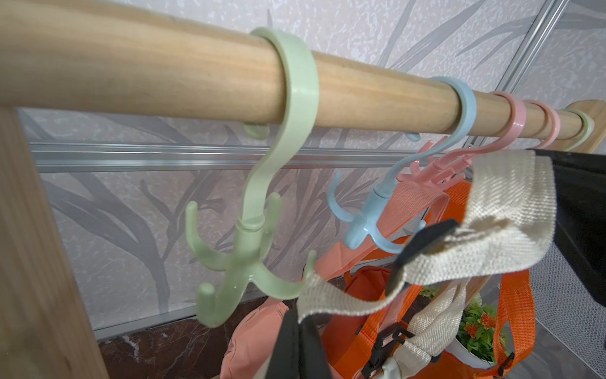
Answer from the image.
From the lens, the surface at (93, 261) is about 433 millimetres away.
The straight-line distance between the surface at (93, 261) and the wooden rail located at (142, 69) is 518 millimetres.
Along the camera's viewing axis, the wooden rail located at (142, 69) is 65 millimetres out.
Compared with the surface at (88, 85), the surface at (562, 54) is farther from the lens by 496 millimetres.
Of the surface at (271, 152) and the surface at (553, 103), the one nearer the lens is the surface at (271, 152).
The range from the camera to the surface at (82, 334) is 125 millimetres.
